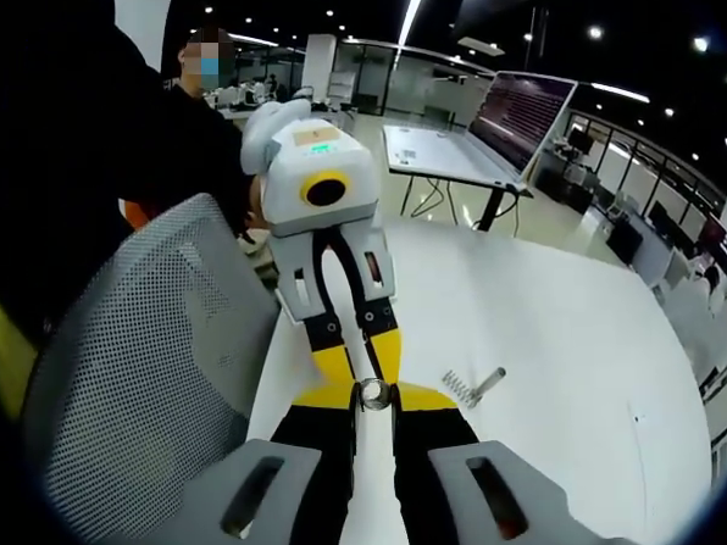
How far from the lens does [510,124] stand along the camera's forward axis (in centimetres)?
42.5

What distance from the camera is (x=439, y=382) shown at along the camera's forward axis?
26.5cm

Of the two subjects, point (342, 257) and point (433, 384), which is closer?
point (342, 257)

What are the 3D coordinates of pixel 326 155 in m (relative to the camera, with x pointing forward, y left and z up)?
(0.124, 0.020, 0.061)

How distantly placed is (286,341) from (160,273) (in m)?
0.161

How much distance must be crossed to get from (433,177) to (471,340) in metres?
0.272

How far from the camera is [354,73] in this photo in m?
4.746

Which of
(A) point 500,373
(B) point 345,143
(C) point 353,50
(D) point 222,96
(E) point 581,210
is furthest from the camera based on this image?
(C) point 353,50

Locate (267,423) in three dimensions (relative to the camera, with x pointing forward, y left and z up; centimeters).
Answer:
(20.7, 9.4, -14.7)

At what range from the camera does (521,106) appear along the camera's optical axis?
38.8cm

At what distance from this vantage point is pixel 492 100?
50.8 centimetres

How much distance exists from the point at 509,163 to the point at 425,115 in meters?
5.827

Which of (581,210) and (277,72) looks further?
(277,72)

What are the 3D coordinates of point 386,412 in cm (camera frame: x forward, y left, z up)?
(23.4, -2.2, -14.2)

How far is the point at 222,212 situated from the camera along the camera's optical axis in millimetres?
236

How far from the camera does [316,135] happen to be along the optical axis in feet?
0.422

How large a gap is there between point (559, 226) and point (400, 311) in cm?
371.1

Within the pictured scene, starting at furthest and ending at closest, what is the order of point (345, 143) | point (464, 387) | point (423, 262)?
point (423, 262), point (464, 387), point (345, 143)

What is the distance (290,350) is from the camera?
275 millimetres

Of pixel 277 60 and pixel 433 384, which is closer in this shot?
pixel 433 384

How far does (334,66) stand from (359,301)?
6730 millimetres

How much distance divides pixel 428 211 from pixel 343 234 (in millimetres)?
2413

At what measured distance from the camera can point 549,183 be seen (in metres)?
3.702
